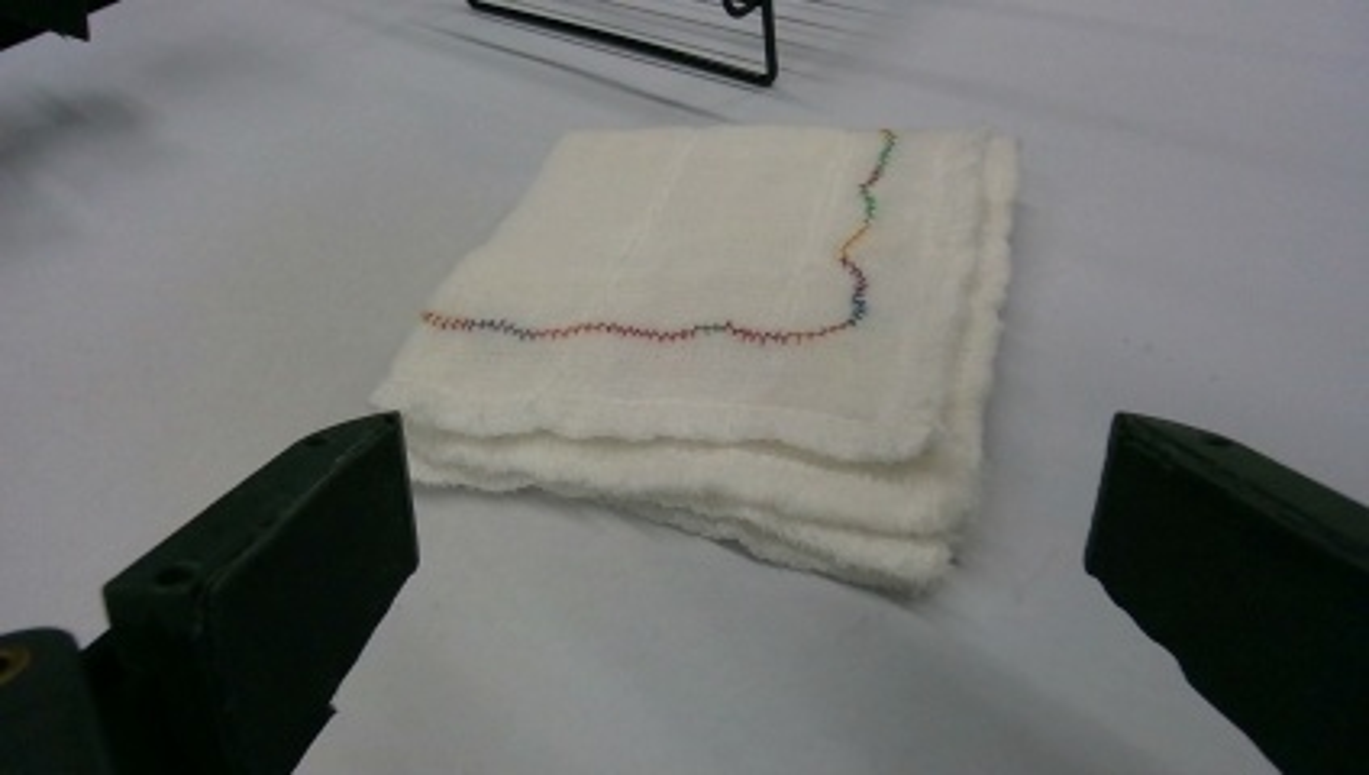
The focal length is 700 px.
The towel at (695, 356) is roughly 14 cm across.
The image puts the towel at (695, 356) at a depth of 17 cm.
